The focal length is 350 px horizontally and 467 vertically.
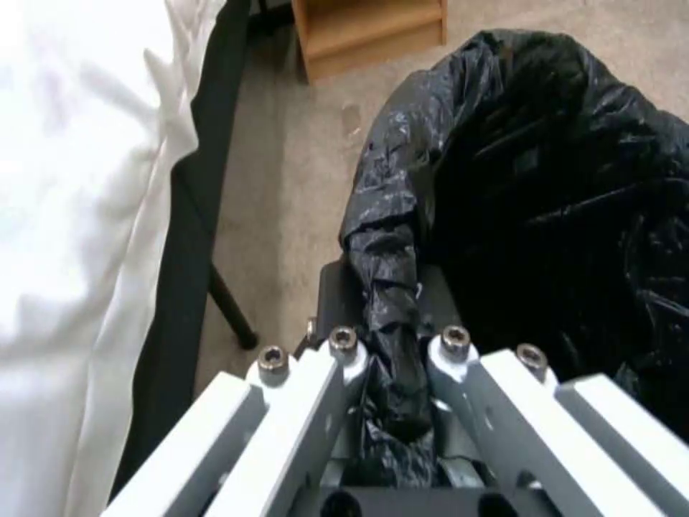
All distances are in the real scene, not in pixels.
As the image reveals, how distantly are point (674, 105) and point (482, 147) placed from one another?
2.692ft

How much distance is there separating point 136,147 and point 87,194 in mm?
56

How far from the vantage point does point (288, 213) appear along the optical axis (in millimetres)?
750

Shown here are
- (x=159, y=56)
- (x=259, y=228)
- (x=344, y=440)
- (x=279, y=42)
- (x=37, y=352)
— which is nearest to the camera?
(x=344, y=440)

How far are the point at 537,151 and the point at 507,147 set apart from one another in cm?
1.7

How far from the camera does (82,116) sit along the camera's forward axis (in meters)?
0.173

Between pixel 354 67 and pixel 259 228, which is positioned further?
pixel 354 67

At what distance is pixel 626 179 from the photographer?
0.166 metres

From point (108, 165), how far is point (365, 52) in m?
0.892

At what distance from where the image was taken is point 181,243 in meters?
0.382

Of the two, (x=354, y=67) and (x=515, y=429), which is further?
(x=354, y=67)

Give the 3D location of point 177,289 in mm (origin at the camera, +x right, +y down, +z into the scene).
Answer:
(-170, 24, 362)

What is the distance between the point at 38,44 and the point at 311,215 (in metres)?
0.584

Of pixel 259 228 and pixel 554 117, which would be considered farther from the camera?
pixel 259 228

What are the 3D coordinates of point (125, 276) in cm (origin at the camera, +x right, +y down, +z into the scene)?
(-12.0, 0.8, 19.2)

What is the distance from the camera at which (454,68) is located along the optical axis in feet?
0.453

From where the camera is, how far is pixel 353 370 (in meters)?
0.091

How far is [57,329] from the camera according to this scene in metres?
0.140

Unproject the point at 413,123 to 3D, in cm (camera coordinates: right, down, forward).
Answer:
(2.5, -3.5, 12.4)

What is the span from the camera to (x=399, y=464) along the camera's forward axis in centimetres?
8.4

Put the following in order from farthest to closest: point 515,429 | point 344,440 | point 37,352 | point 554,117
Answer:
point 554,117 → point 37,352 → point 344,440 → point 515,429

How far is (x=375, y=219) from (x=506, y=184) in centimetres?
9.5

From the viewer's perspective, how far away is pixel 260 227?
2.451 ft
